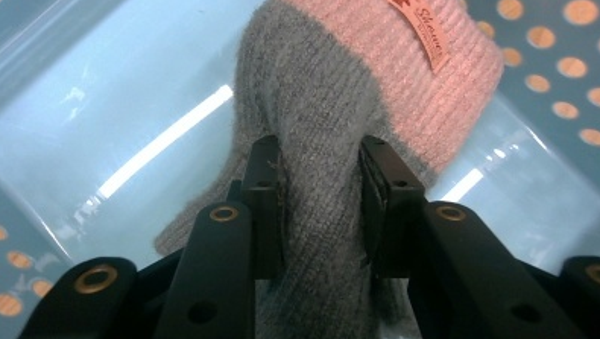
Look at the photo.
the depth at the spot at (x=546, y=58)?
I'd say 0.12 m.
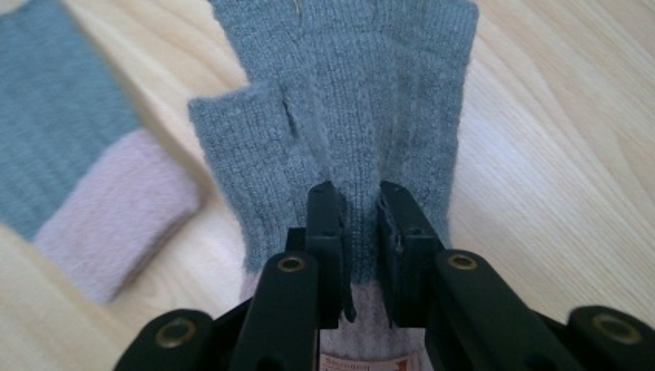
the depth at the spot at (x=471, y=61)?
I'd say 0.19 m.
